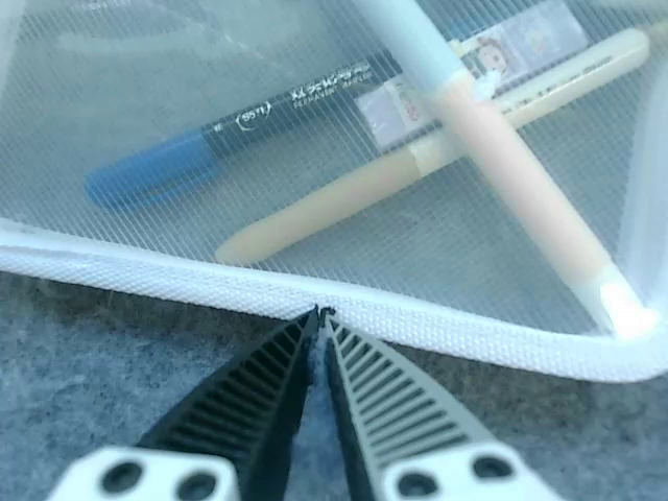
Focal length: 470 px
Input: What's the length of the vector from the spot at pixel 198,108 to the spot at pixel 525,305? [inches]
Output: About 4.6 inches.
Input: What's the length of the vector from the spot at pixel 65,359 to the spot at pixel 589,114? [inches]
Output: About 6.8 inches.
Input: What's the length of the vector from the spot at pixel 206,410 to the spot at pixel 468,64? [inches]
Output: About 4.7 inches.
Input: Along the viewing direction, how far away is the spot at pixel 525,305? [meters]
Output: Close to 0.136 meters.
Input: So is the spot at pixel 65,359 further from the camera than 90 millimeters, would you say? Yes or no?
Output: Yes.
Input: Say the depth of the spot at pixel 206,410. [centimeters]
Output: The depth is 9.5 centimeters.
